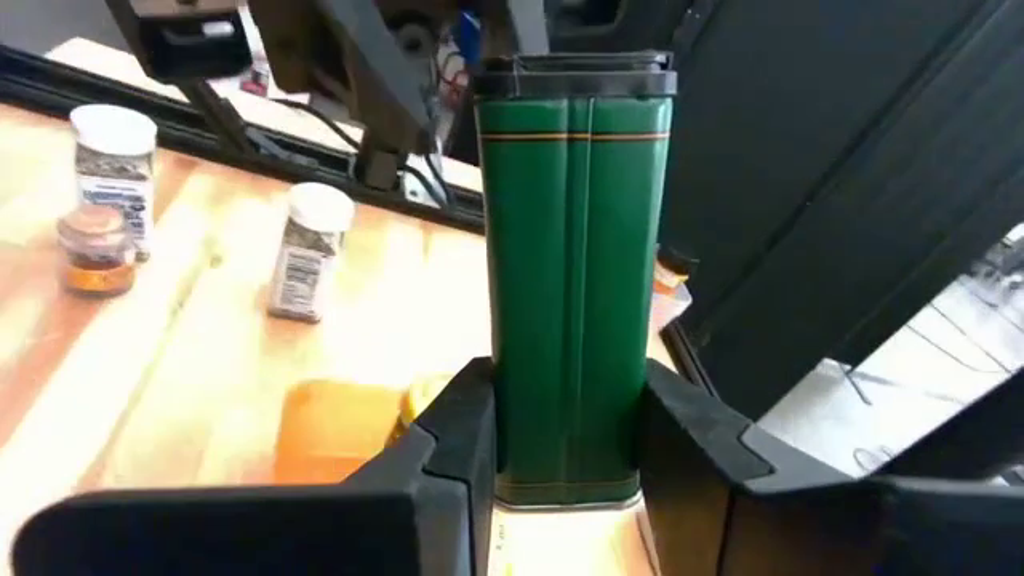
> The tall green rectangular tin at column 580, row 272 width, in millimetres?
27 mm
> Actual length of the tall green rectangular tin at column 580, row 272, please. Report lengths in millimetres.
79 mm
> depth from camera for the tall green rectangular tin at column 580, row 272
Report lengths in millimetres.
85 mm
